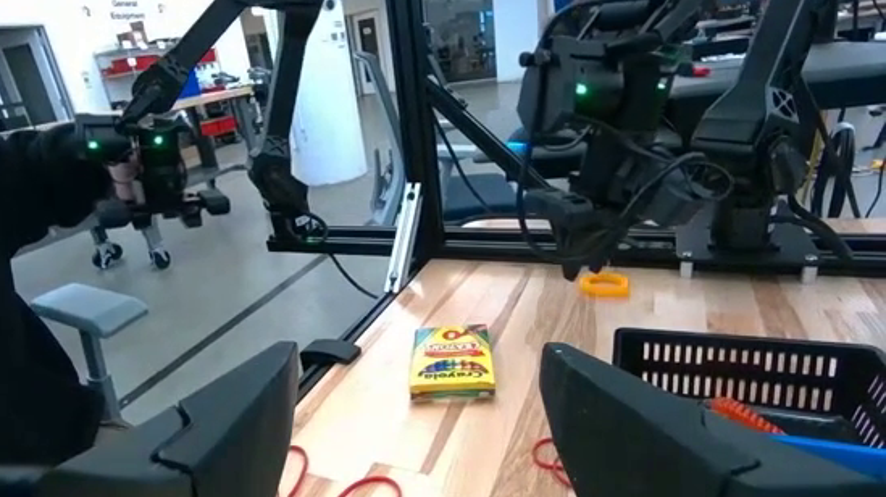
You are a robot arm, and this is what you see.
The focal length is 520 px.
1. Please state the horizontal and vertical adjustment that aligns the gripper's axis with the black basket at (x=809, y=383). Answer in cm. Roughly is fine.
29 to the right / 14 down
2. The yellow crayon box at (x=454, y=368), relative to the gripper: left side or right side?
right
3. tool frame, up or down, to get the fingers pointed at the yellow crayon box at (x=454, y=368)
down
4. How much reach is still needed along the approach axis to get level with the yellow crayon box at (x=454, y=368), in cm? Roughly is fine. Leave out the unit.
31
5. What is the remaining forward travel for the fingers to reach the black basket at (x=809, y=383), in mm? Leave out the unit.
209
